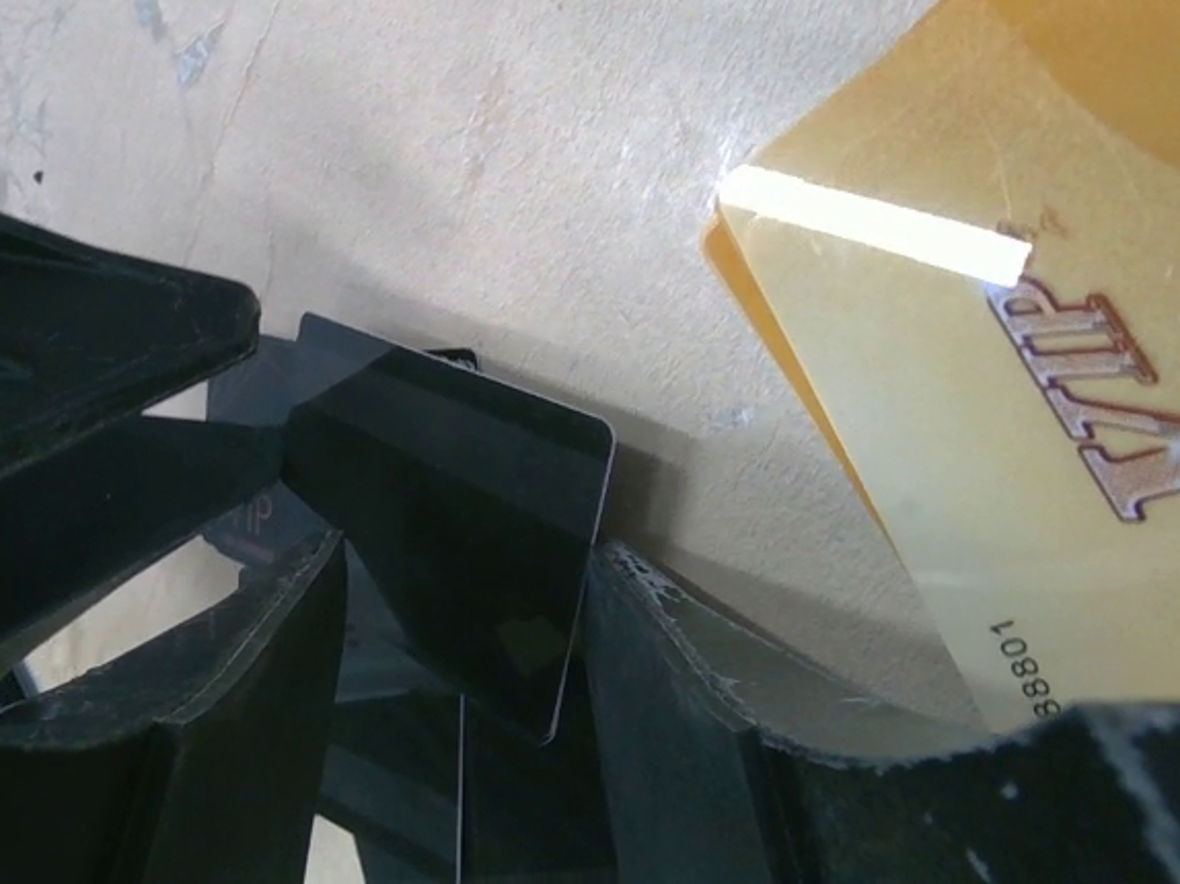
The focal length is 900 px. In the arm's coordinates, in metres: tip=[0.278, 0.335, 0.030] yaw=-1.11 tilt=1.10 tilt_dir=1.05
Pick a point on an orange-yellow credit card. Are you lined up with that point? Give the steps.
Orange-yellow credit card: at (1018, 241)
Where the gripper would land if lowered vertically: (509, 553)
Error right in the picture: about 0.081 m
Error up in the picture: about 0.042 m
Picture right, in the arm's axes = (cos(yaw), sin(yaw)) = (cos(-1.11), sin(-1.11)) = (0.445, -0.896)
Picture up, in the arm's axes = (-sin(yaw), cos(yaw)) = (0.896, 0.445)
Move = error right * picture right + error up * picture up = 0.081 * (0.445, -0.896) + 0.042 * (0.896, 0.445) = (0.074, -0.054) m
Target = tip + move = (0.278, 0.335) + (0.074, -0.054) = (0.352, 0.281) m
Length of the move = sqrt(0.074^2 + (-0.054)^2) = 0.092 m
Lined up (within 0.02 m)? 0.092 >= 0.02, so no
